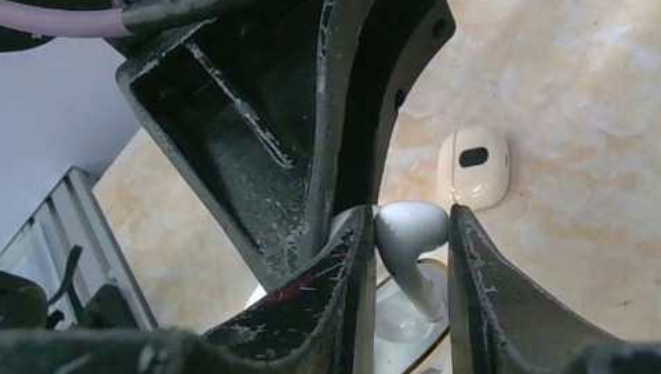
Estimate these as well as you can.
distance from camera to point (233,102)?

approx. 17.4 cm

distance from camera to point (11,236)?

approx. 74.2 cm

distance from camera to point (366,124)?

approx. 19.1 cm

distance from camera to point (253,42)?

approx. 18.2 cm

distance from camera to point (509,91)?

approx. 38.0 cm

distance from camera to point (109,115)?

approx. 72.6 cm

